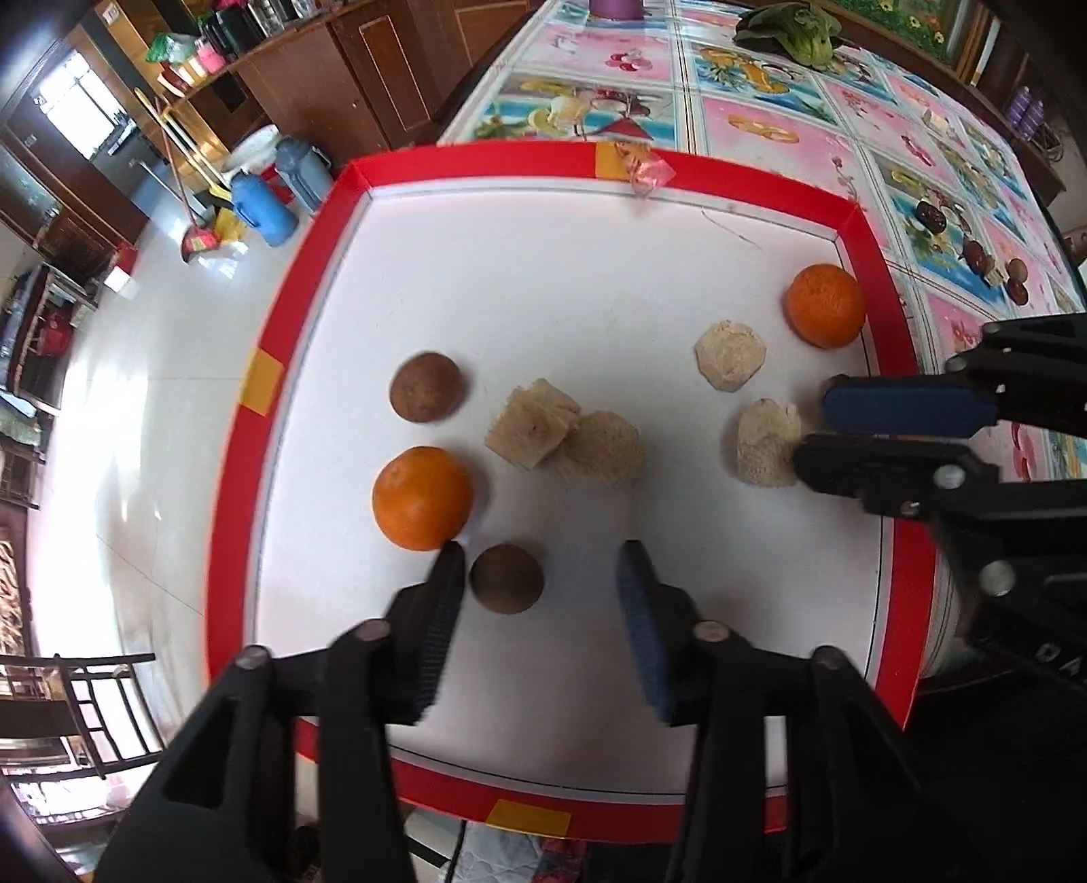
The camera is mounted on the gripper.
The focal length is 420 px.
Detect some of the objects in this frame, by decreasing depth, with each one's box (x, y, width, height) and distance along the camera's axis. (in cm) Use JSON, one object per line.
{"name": "blue thermos", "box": [275, 137, 58, 78], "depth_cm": 102.8}
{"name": "blue thermos", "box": [231, 173, 67, 74], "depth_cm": 101.9}
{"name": "brown round ball", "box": [389, 352, 77, 71], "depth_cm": 13.2}
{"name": "beige dried chunk", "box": [694, 321, 72, 71], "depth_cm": 13.2}
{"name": "beige dried chunk", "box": [560, 411, 86, 75], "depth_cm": 12.6}
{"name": "orange fruit", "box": [785, 264, 81, 84], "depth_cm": 12.3}
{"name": "beige dried chunk", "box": [527, 378, 55, 39], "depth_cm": 12.2}
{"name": "beige dried chunk", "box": [484, 387, 93, 82], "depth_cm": 11.7}
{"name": "brown round ball", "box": [469, 543, 75, 72], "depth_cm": 11.6}
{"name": "beige dried chunk", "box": [737, 399, 66, 88], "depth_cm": 11.6}
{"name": "orange fruit", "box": [372, 446, 102, 105], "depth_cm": 11.5}

